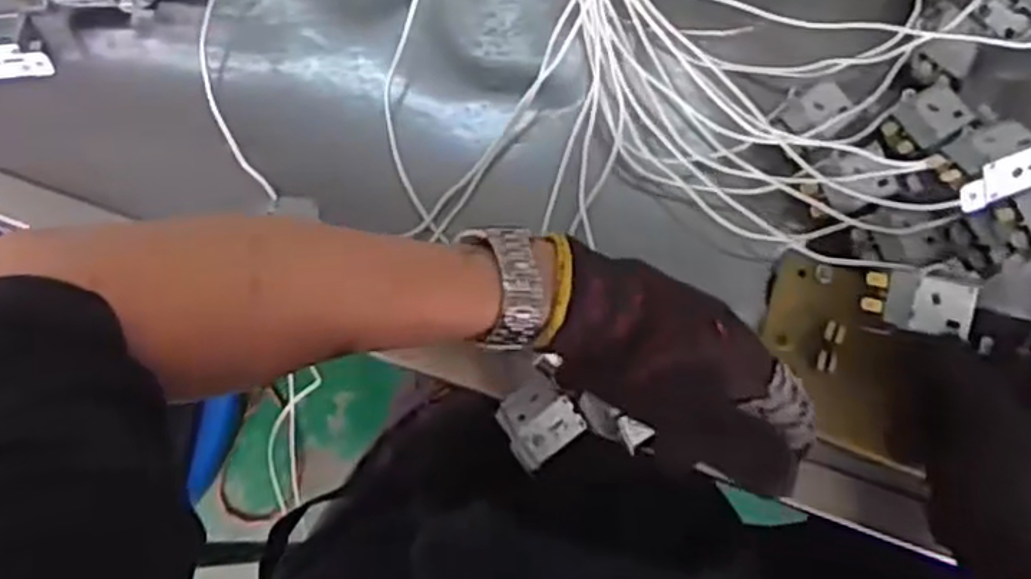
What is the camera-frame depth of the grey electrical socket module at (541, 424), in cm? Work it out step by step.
Opposite edges: (510, 448), (574, 404)
Actual span across the line of sight ≈ 4.1 cm
Span in the image = √((574 - 510)² + (448 - 404)²) = 78 px
Focal length ≈ 910 px
Distance from the camera = focal length × actual span / span in the image = 910 × 4.1 / 78 = 47.8 cm
